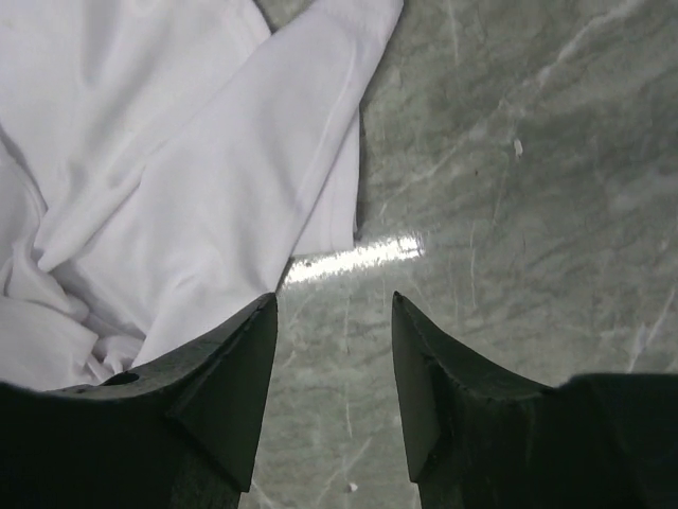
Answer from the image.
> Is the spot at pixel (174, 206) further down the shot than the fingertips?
no
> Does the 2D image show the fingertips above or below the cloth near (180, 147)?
below
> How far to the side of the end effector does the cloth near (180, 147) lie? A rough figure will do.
left by 3 inches
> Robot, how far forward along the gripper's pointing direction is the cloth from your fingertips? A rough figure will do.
4 inches
